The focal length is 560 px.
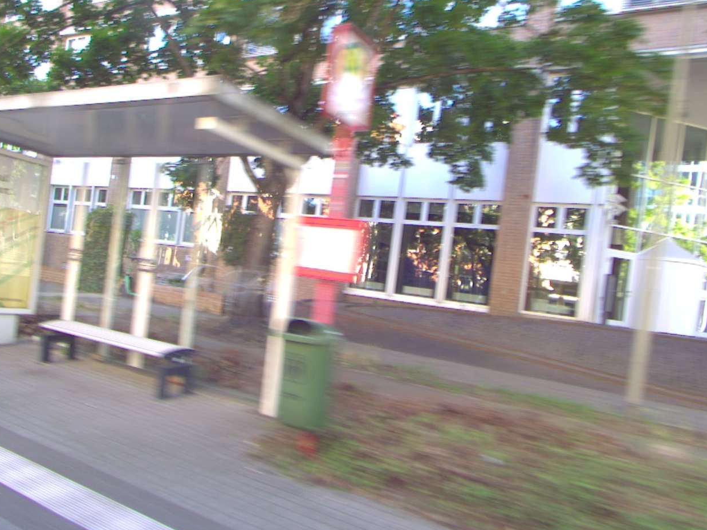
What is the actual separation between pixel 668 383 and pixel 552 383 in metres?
2.76

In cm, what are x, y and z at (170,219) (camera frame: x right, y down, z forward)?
(-755, -182, 2267)

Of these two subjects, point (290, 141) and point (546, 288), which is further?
point (546, 288)

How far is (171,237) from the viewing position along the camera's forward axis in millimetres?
22649

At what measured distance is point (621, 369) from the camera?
1198 cm

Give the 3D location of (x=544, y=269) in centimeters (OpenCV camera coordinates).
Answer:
(564, 13, 1733)

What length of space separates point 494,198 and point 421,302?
3.58 metres

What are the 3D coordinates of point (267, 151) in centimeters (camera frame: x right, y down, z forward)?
(-70, -88, 453)

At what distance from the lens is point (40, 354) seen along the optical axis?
6315 mm

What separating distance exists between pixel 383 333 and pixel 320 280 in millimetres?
9056

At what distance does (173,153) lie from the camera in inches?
228

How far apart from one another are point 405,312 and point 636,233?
850 cm

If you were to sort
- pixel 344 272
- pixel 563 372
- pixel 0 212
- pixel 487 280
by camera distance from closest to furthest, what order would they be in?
pixel 344 272
pixel 0 212
pixel 563 372
pixel 487 280

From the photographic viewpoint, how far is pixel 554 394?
9001 millimetres

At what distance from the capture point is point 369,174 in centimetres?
1852

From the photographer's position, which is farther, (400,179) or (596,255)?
(400,179)

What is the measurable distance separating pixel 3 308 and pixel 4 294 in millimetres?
167

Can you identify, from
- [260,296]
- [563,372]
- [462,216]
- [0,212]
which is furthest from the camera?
[462,216]

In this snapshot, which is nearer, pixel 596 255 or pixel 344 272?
pixel 344 272

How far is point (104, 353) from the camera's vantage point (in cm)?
626

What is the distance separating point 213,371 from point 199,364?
31 centimetres

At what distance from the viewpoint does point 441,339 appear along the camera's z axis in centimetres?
1261

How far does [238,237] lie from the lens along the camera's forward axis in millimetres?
13761
